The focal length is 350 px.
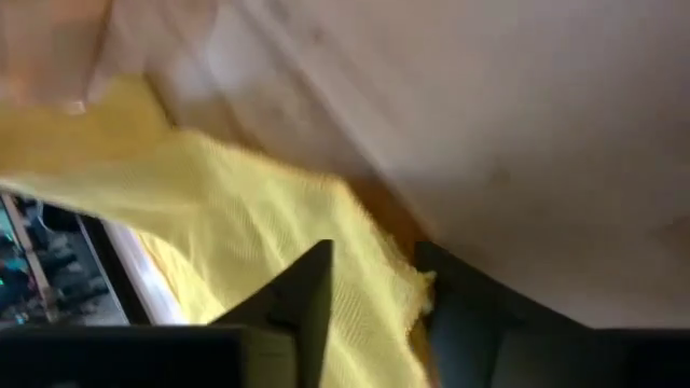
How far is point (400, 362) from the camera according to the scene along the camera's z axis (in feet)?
0.42

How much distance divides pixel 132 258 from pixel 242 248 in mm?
298

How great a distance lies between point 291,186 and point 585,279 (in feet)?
0.35

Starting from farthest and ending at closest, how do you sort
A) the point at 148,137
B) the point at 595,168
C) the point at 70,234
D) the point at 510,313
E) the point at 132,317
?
the point at 70,234 → the point at 132,317 → the point at 148,137 → the point at 595,168 → the point at 510,313

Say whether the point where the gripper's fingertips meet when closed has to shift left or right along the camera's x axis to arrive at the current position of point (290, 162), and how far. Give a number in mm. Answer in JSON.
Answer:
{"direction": "left", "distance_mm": 36}

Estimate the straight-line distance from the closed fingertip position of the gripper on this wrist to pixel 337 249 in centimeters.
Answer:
3.1

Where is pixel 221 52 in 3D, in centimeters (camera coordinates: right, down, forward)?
(-6.2, -7.1, 17.1)

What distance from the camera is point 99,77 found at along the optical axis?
0.30 m

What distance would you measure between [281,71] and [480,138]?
0.287ft

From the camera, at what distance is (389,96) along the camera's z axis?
114 millimetres

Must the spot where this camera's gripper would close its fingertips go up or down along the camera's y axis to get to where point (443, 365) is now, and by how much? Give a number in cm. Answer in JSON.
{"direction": "down", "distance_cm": 2.1}

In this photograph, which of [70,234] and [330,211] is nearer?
[330,211]

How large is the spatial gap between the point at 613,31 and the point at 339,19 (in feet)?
0.26

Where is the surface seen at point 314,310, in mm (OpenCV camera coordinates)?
(-7, 23, 70)

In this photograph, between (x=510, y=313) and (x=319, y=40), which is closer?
(x=510, y=313)

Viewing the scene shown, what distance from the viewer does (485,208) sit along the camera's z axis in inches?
4.08

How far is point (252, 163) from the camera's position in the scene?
0.540ft

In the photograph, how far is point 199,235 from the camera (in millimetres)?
199

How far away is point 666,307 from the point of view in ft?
0.27

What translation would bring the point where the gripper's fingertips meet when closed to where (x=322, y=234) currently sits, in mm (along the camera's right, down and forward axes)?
(-20, -4, 33)

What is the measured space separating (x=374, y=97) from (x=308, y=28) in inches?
1.51

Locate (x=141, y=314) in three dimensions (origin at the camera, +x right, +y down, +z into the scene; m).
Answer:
(-0.255, 0.145, 0.429)

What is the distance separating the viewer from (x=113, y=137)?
0.23m

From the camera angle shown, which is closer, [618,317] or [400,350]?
[618,317]

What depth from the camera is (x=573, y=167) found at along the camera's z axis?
8.7 cm

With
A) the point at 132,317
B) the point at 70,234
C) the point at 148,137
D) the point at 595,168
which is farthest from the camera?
the point at 70,234
